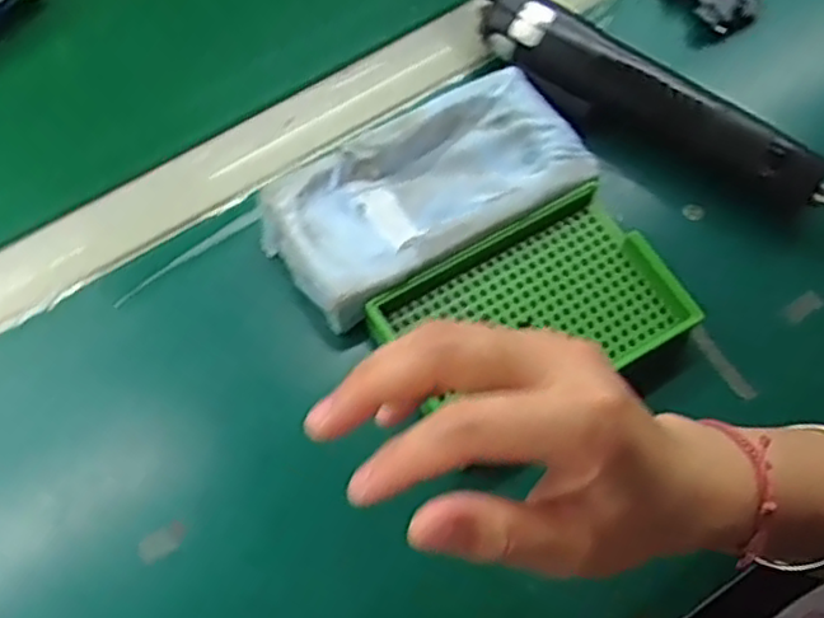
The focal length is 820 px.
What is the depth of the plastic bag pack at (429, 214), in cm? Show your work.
Opposite edges: (290, 277), (557, 112)
Actual span ≈ 16.2 cm
Span in the image = √((557 - 290)² + (277 - 112)²) = 314 px
Distance from the camera = focal length × actual span / span in the image = 820 × 16.2 / 314 = 42.3 cm
